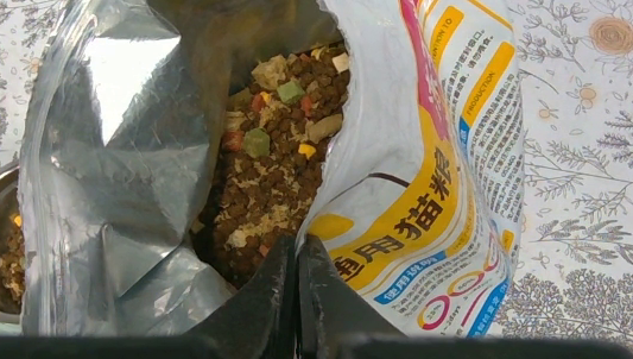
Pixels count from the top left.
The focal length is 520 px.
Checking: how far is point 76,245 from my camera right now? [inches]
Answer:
Its depth is about 6.8in.
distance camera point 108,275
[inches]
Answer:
Looks like 7.1in.
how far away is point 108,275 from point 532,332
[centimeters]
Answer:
Estimated: 31.8cm.
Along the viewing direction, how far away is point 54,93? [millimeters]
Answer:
About 189mm.
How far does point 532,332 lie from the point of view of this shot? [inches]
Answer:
Somewhere near 15.0in.
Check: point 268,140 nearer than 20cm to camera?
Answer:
nope
